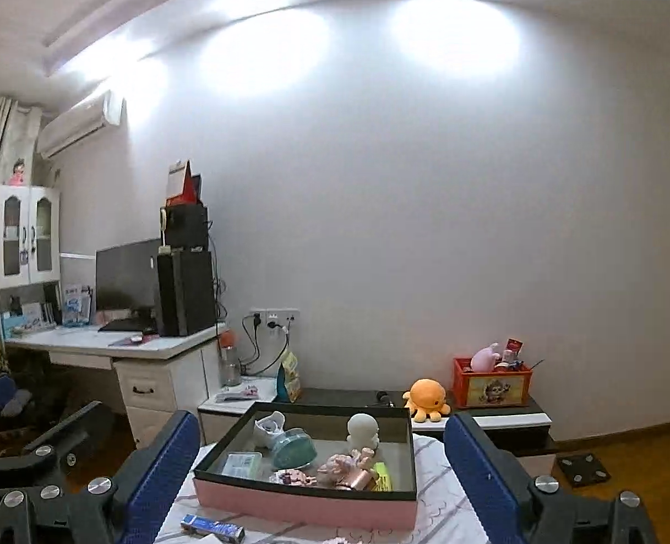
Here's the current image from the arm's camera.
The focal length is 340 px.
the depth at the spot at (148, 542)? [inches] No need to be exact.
2 in
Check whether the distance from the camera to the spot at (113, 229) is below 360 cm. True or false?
True
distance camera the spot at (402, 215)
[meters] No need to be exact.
1.48 m
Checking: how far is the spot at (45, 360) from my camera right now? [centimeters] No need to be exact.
150 cm
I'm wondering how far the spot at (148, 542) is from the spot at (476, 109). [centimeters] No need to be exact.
176 cm
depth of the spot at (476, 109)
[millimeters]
1407 mm
